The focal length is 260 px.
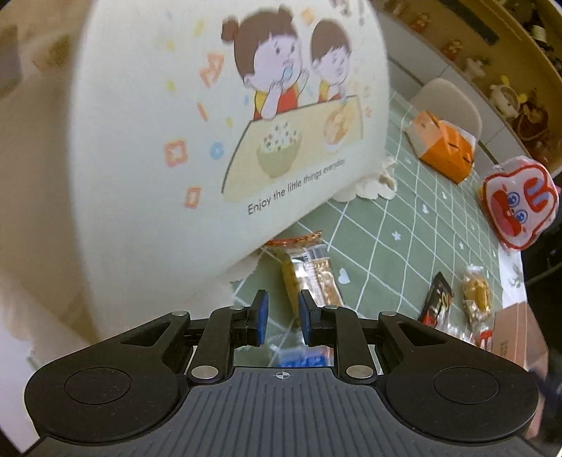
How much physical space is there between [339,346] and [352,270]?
0.182 m

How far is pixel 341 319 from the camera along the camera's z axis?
0.296 feet

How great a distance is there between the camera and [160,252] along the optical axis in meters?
0.124

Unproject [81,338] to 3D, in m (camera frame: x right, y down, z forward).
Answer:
(-0.128, 0.068, 0.122)

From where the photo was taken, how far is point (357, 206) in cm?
29.4

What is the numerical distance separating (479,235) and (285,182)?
1.568ft

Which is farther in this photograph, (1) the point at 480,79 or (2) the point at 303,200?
(1) the point at 480,79

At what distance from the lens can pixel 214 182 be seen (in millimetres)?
133

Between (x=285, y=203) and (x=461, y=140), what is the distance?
1.491ft

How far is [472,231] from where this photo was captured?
41.7 cm

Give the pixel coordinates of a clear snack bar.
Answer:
[314, 276]

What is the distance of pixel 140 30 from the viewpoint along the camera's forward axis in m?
0.068

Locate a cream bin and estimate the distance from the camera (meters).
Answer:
(197, 134), 0.113 meters

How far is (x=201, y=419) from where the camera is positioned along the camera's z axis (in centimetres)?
4.4

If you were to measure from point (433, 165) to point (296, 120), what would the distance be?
40.7 centimetres

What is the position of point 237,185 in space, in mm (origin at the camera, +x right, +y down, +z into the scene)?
(-25, -27, 148)

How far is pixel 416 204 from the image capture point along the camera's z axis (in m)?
0.357

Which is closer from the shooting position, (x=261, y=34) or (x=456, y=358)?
(x=456, y=358)
